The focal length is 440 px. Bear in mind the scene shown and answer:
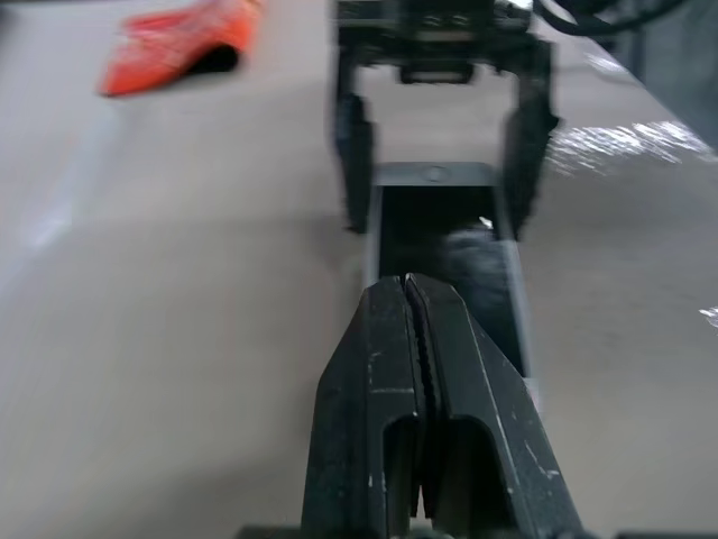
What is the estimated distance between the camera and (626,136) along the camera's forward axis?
0.252m

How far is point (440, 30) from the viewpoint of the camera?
0.175 metres

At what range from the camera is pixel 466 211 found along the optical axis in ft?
0.582

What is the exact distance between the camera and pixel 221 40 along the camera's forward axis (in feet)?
1.044

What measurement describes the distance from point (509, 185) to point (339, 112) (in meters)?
0.075

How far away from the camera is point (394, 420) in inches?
2.31

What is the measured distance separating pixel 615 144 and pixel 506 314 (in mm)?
163

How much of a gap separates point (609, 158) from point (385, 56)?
139 millimetres

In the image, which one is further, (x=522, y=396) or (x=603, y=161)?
(x=603, y=161)

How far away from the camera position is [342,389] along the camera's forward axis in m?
0.064

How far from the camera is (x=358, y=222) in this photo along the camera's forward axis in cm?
19.2

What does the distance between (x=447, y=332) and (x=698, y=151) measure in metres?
0.250

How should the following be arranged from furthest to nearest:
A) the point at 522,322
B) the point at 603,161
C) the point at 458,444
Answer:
the point at 603,161, the point at 522,322, the point at 458,444

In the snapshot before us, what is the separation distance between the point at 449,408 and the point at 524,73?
157 mm

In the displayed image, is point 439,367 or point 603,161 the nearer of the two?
point 439,367

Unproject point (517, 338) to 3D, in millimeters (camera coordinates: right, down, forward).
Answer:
(51, 22, 143)

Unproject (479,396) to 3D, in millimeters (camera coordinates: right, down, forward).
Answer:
(17, 18, 62)

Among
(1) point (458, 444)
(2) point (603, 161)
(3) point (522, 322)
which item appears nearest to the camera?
(1) point (458, 444)

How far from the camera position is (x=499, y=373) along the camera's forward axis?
2.58 inches

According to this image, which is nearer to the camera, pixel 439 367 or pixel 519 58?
pixel 439 367

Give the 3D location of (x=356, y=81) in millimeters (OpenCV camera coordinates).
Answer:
(-1, -81, 187)

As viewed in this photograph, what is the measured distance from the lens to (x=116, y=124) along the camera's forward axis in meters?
0.305
